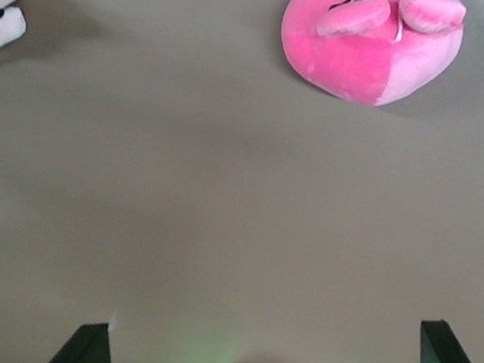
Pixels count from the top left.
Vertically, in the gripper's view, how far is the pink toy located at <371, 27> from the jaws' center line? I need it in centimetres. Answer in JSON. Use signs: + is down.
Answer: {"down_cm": -12.1}
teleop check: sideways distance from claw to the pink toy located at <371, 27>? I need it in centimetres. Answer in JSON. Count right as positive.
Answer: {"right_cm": 7.5}
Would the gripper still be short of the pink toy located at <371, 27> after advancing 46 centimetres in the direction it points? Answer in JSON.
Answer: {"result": false}
